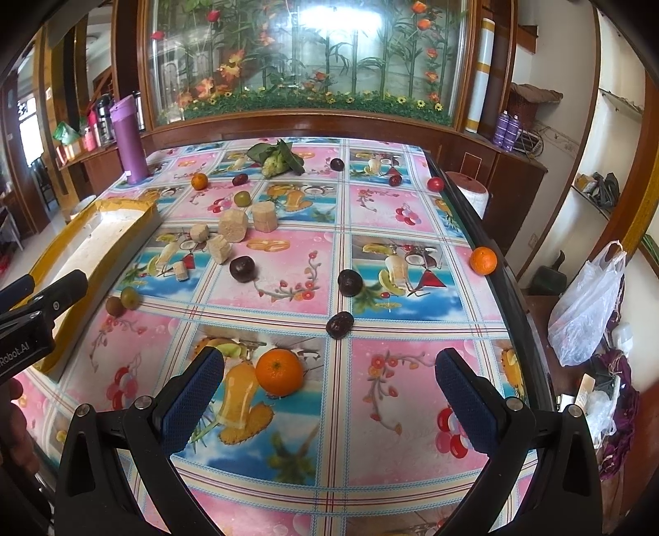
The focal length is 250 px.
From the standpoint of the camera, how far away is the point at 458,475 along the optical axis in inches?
4.92

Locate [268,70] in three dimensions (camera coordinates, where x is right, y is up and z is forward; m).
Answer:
(-0.304, 1.061, 0.967)

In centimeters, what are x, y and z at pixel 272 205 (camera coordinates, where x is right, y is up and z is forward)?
(-6.8, 8.7, 30.4)

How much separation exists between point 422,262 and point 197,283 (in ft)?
0.851

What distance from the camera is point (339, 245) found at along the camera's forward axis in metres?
0.303

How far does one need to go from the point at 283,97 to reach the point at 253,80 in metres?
0.202

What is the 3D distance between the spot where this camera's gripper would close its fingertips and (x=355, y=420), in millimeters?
81

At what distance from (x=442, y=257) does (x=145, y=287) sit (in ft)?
1.199

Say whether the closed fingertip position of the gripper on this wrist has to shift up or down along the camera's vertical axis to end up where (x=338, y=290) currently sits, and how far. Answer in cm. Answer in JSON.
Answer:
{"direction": "up", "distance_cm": 2.1}

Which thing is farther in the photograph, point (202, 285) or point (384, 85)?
point (384, 85)

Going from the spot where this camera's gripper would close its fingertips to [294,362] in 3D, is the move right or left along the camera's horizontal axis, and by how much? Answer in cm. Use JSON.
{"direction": "left", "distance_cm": 2.5}

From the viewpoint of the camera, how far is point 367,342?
21.3 cm

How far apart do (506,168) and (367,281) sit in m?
1.307

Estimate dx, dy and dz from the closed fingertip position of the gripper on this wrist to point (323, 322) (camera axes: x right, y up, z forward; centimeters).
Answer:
(-0.4, -0.6, 9.7)

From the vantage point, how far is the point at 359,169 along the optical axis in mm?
471

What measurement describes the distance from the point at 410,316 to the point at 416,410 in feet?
0.305

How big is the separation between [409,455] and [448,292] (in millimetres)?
176

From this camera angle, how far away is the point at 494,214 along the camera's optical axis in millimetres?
1219

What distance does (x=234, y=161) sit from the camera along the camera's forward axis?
0.495m

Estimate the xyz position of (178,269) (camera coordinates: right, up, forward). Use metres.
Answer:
(-0.161, 0.006, 0.241)

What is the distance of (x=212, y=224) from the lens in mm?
326

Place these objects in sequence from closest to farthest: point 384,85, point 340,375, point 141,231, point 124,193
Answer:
point 340,375
point 141,231
point 124,193
point 384,85

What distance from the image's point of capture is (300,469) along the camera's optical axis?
13.5cm

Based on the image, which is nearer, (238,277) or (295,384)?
(295,384)

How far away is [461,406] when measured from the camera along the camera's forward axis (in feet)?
0.250

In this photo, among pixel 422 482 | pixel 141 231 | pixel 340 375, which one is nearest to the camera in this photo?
pixel 422 482
